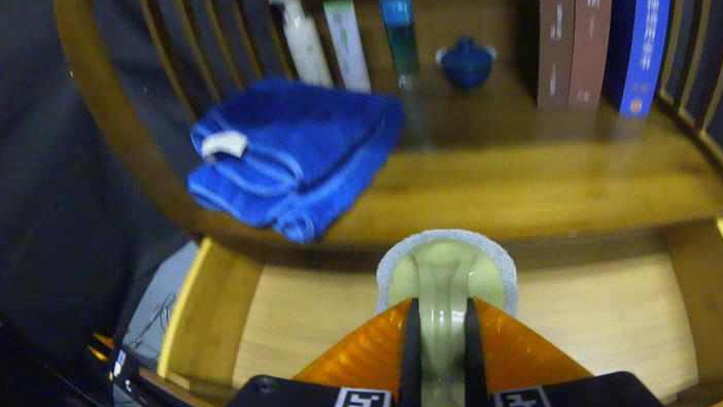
Point to the open drawer. (601,308)
Is the spot at pixel (401,346) out past 21 cm from the camera? Yes or no? No
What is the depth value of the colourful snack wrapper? I can't tell, because I don't see any colourful snack wrapper.
what is distance of the blue towel to the camera The camera sees the blue towel at a depth of 26.9 cm.
For this image, determine the depth of the pale green brush. The pale green brush sits 13.6 cm from the camera.
What is the depth separation between the spot at pixel (587,367) and the spot at pixel (185,59), the farther of the two? Measured from the camera, the spot at pixel (185,59) sits behind the spot at pixel (587,367) by 8.1 cm.
